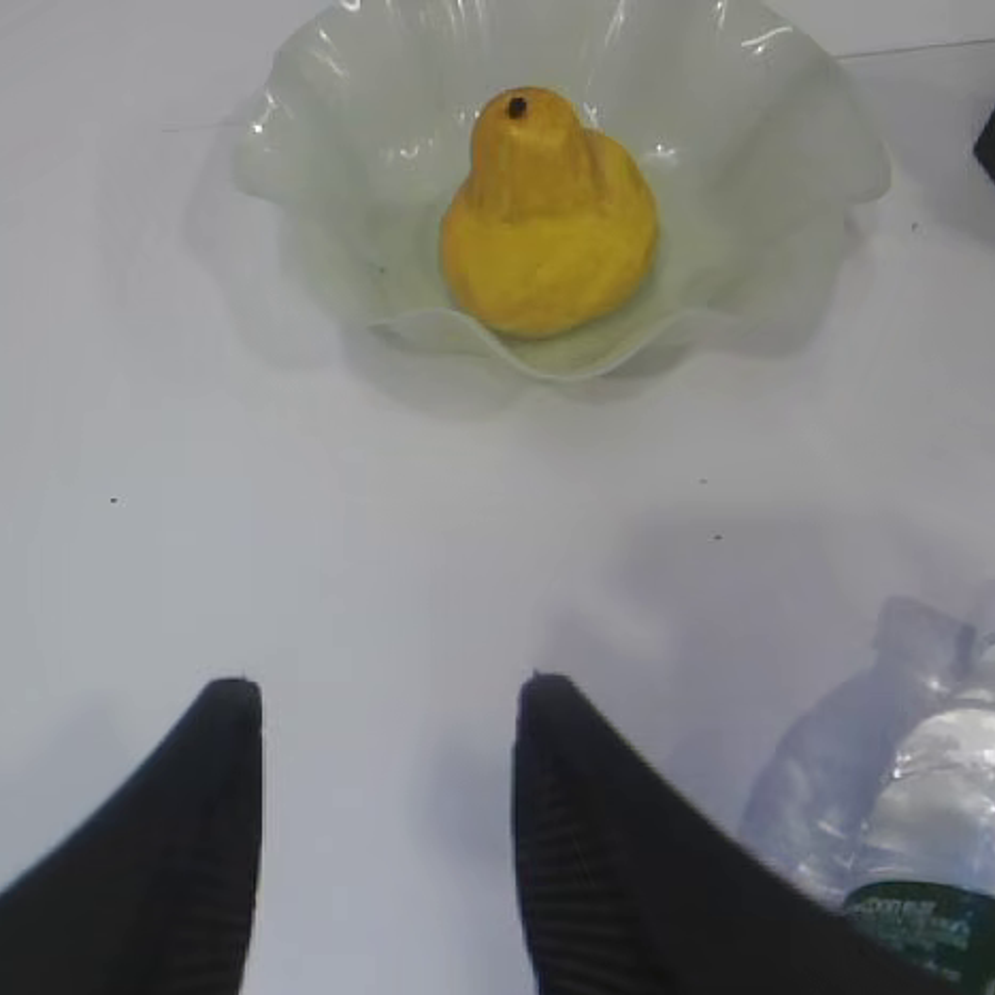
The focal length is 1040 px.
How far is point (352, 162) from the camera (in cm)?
41.4
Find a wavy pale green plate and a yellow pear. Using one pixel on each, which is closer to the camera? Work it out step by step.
Wavy pale green plate: pixel (327, 109), depth ~ 40.5 cm
Yellow pear: pixel (548, 216), depth ~ 33.5 cm
Depths: 33.5 < 40.5
Closer to the camera: yellow pear
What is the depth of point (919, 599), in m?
0.32
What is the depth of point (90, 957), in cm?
6.7
